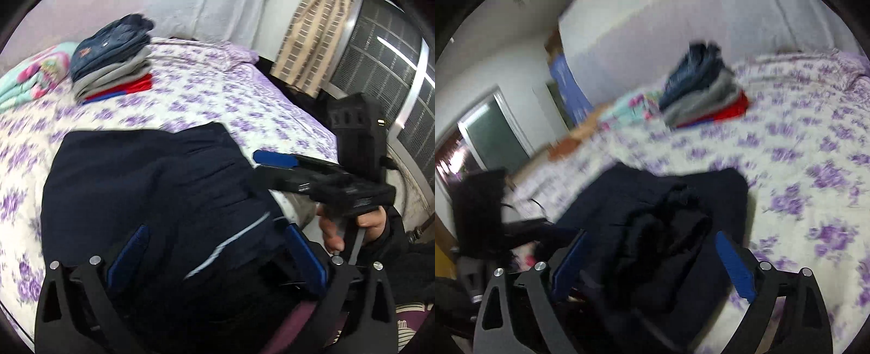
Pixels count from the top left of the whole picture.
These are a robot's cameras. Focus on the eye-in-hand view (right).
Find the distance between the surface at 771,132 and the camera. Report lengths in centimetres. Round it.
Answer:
25
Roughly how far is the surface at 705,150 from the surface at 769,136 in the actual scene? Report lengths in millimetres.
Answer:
133
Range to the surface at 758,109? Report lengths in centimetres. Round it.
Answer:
34
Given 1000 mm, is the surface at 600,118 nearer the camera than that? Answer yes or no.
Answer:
Yes.
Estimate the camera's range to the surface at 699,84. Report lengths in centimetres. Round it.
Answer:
36
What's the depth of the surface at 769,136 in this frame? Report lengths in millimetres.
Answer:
245
